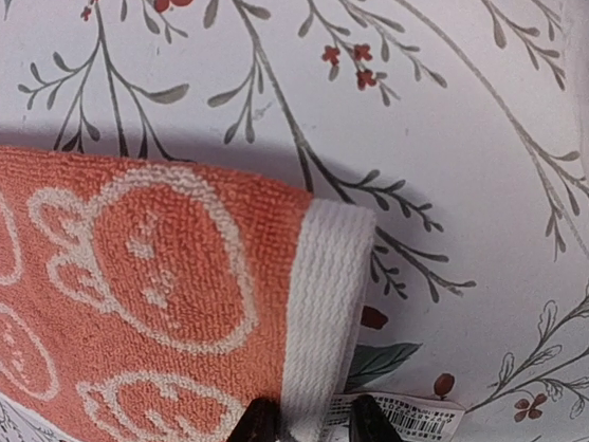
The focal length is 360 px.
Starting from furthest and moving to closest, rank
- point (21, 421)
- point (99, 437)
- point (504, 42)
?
point (21, 421) → point (99, 437) → point (504, 42)

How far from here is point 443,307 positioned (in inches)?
3.13

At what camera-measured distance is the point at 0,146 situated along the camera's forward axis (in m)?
0.086

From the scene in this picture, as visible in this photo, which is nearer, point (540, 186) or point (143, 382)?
point (540, 186)

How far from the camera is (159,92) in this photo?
0.257 ft

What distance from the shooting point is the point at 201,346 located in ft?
0.288

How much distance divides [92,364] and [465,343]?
0.374ft

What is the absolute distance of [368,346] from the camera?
0.282 feet

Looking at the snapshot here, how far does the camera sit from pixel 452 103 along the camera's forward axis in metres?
0.067

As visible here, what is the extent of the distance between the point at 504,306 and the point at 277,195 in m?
0.061

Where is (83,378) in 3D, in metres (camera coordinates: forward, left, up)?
(0.105, 0.076, -0.055)

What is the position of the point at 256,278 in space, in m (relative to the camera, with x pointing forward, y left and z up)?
(0.078, 0.008, -0.013)

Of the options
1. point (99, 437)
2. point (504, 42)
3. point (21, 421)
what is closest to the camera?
point (504, 42)

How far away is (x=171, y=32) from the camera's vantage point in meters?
0.074

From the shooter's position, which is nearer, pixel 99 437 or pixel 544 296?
pixel 544 296

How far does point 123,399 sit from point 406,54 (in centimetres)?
13.0

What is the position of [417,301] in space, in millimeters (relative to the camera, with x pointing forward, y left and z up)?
(80, -29, -19)

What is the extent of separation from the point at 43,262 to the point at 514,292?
13.2 cm

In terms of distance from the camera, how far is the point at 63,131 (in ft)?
0.283

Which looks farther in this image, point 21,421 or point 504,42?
point 21,421

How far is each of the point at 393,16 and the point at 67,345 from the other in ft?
0.443

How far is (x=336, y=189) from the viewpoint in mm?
77

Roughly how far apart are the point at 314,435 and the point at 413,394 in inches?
1.16
